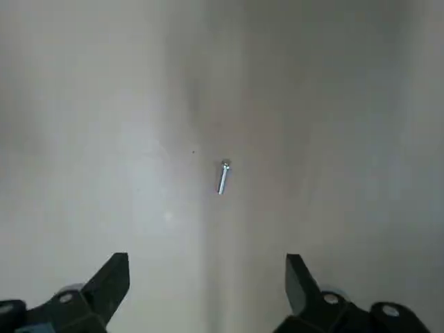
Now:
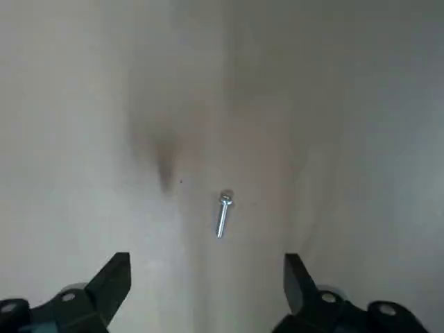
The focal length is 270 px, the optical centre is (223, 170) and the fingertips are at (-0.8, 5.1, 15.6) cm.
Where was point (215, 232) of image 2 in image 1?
[216, 190]
